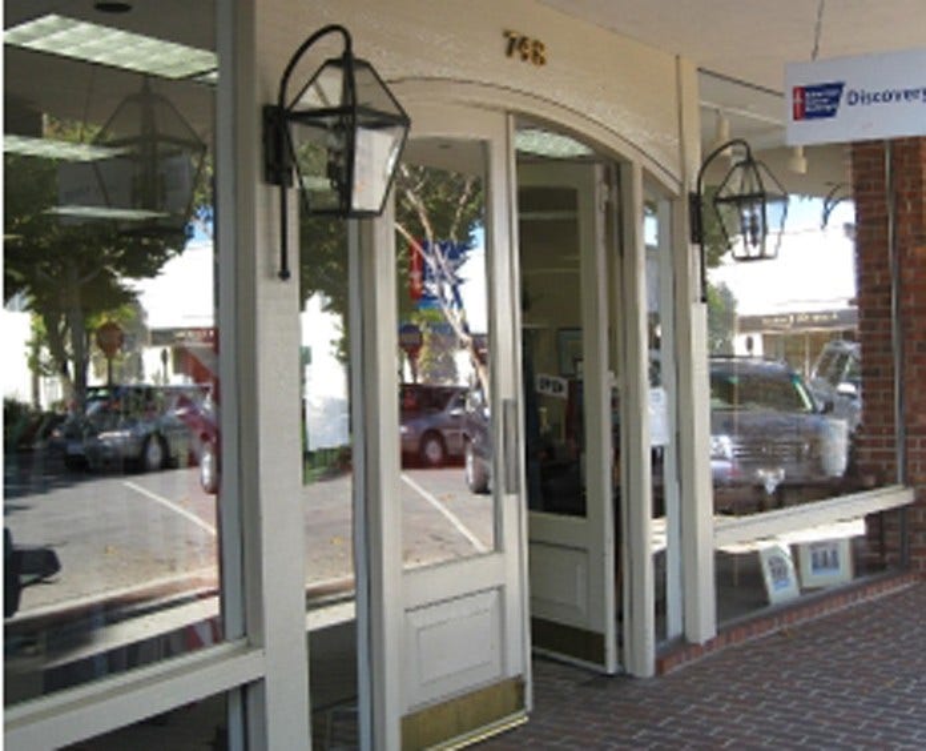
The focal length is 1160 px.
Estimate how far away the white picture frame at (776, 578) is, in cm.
699.2
